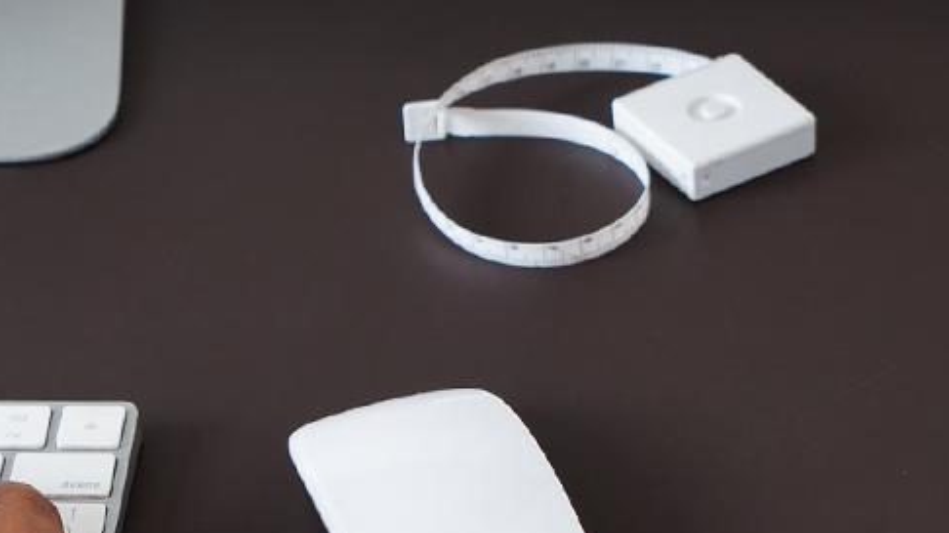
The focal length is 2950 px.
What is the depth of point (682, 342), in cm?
78.1
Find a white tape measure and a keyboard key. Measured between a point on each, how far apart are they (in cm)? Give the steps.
White tape measure: pixel (649, 129), depth: about 82.3 cm
Keyboard key: pixel (65, 473), depth: about 75.4 cm
Offset across the image: about 18.7 cm
Depth offset = 82.3 - 75.4 = 6.9 cm
Distance = sqrt(offset across the image^2 + depth offset^2) = sqrt(18.7^2 + 6.9^2) = 19.9 cm
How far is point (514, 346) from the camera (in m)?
0.784
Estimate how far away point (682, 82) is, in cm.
83.6
